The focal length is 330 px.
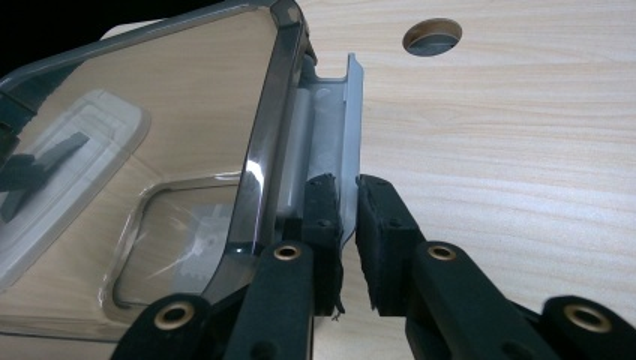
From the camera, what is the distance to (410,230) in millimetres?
75

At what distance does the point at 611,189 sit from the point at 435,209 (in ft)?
0.30

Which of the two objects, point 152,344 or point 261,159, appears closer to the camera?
point 152,344

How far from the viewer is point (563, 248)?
0.568 feet

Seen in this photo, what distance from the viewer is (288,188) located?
102mm

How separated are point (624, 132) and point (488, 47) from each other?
0.11 m

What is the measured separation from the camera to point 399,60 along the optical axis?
0.933 ft

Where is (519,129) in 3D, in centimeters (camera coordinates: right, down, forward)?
(13.5, -3.3, 21.6)

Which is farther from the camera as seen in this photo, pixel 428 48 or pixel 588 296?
pixel 428 48

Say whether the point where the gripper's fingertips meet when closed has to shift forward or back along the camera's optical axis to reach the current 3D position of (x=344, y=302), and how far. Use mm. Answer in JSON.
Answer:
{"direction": "forward", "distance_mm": 85}

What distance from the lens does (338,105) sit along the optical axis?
0.15 metres

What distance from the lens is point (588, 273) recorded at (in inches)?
6.45

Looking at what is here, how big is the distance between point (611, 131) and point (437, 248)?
0.20m

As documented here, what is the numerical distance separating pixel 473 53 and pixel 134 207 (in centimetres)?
32.2

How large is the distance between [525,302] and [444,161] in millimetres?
96

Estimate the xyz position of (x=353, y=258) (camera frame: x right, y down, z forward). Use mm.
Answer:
(23, 51, 209)

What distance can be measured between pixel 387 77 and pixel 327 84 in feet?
0.45

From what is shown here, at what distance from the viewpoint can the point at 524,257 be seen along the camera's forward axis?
17.7 centimetres

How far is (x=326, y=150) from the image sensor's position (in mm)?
131

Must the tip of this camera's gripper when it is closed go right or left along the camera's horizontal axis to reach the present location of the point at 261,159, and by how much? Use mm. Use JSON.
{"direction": "left", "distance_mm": 25}

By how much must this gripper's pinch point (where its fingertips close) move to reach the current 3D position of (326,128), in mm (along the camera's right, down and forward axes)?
(-5, -29, 29)

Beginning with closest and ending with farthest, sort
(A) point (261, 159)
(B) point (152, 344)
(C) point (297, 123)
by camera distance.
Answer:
(B) point (152, 344), (A) point (261, 159), (C) point (297, 123)

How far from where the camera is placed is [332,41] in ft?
1.08

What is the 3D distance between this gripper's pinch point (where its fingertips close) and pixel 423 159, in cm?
13.5

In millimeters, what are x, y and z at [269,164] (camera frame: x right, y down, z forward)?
(-14, -4, 94)

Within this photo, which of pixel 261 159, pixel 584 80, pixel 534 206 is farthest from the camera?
pixel 584 80

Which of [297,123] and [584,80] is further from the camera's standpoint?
[584,80]
